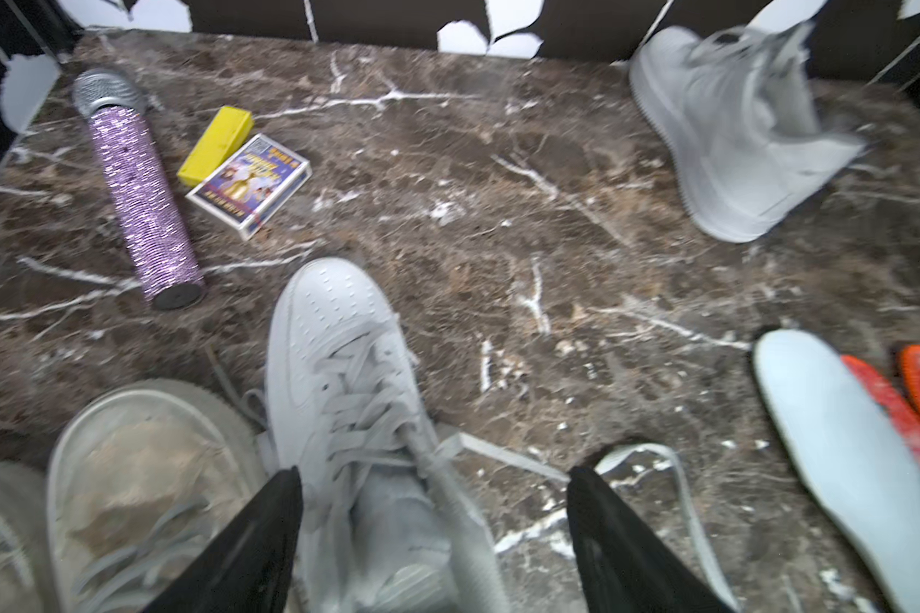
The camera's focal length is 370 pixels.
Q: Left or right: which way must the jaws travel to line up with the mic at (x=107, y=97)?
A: left
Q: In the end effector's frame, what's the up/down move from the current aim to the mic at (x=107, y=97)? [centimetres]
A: 7.2 up
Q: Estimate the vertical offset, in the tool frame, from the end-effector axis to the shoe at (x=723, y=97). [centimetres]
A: 7.1 up
